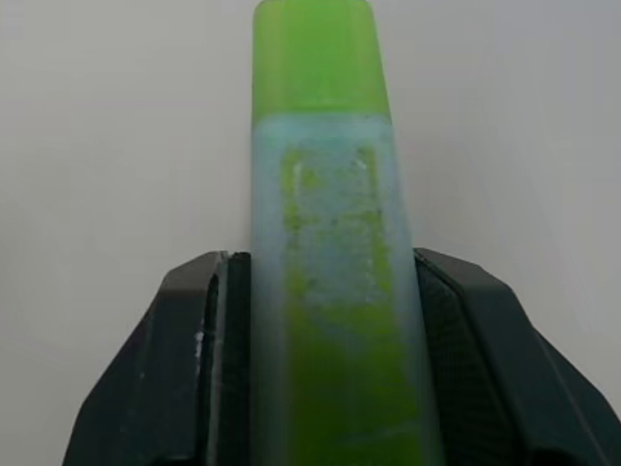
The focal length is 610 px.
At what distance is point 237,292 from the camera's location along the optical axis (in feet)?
0.275

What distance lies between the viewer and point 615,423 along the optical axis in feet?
0.209

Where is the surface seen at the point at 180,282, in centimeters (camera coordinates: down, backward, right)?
(0.7, -8.0, -1.7)

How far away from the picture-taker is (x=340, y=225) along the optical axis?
87 mm

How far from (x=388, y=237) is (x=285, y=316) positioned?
0.019 m

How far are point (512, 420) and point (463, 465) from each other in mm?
12

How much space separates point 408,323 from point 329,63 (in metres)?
0.048

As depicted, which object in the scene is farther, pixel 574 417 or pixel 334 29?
pixel 334 29

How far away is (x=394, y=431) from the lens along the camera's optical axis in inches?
2.91

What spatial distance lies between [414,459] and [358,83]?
6.0cm

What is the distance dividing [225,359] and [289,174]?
0.032 meters

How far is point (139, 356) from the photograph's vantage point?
0.066 metres

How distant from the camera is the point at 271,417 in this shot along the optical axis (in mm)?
75

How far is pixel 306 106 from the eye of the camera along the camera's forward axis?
99 mm

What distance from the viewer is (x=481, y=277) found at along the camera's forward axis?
0.081 m

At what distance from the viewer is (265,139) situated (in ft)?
0.317

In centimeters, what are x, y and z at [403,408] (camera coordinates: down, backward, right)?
(2.1, -7.5, 1.1)

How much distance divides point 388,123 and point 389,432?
0.163 feet

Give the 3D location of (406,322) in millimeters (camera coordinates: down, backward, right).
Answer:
(12, -81, 12)

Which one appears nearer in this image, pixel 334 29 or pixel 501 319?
pixel 501 319
